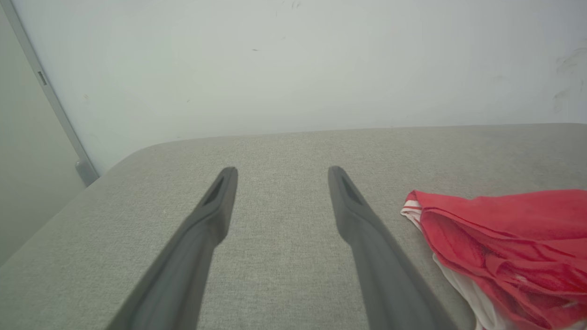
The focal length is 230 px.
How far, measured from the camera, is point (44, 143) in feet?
1.994

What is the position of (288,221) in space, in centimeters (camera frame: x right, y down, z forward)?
(-0.6, 6.6, 26.9)

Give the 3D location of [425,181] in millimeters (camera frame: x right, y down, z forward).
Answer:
(179, 22, 312)

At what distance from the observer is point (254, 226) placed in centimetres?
26.5

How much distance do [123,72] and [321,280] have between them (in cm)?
72.1

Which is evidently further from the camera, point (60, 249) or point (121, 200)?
point (121, 200)

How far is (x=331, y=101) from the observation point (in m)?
0.636

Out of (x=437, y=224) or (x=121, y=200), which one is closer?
(x=437, y=224)

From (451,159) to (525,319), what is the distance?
0.818ft

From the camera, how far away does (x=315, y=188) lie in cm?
31.7

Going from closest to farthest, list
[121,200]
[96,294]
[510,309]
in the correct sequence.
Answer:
[510,309], [96,294], [121,200]

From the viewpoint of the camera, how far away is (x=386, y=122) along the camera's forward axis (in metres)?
0.664

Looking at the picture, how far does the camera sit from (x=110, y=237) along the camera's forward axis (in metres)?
0.269

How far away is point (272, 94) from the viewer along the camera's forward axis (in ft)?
2.062

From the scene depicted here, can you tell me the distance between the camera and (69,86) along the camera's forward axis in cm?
62.1

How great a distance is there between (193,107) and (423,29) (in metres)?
0.638

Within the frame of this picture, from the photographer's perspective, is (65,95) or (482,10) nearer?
(482,10)

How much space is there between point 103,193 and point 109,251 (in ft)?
0.500

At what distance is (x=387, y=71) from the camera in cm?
59.5

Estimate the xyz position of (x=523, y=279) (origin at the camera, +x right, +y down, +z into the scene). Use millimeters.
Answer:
(171, 86, 165)

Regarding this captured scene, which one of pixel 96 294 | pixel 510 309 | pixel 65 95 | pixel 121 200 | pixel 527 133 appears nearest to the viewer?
pixel 510 309

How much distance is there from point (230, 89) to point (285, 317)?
57.2cm

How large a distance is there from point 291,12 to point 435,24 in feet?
1.144
